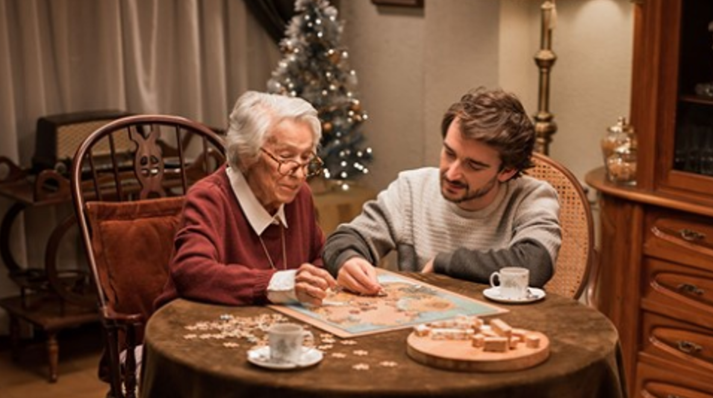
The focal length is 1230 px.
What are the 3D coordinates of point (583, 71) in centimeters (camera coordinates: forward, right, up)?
(460, 85, 48)

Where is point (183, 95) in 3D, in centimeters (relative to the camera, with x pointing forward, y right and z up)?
(532, -74, 45)

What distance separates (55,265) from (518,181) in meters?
2.33

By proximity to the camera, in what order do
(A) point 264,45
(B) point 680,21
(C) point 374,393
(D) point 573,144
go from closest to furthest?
1. (C) point 374,393
2. (B) point 680,21
3. (D) point 573,144
4. (A) point 264,45

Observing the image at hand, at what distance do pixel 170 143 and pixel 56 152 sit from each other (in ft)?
2.48

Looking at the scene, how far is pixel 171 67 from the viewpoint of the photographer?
5.28 meters

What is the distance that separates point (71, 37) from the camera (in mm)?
4980

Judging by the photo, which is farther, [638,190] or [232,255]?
[638,190]

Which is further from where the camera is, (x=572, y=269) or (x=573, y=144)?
(x=573, y=144)

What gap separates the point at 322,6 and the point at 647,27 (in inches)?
62.0

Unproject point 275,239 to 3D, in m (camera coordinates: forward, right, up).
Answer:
(2.95, -0.19, -0.10)

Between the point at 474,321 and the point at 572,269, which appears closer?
the point at 474,321

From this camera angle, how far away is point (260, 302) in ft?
8.84

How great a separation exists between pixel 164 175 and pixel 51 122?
30.0 inches

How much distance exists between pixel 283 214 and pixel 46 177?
1786 millimetres

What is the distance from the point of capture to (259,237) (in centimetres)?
291

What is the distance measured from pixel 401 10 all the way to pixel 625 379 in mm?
2933

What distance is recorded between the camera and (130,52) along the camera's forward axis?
5108 millimetres

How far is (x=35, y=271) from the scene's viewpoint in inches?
193

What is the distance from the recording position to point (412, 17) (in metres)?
5.18

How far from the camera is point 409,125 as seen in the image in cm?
530

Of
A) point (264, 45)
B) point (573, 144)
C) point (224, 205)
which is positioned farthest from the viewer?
point (264, 45)

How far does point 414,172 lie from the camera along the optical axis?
124 inches
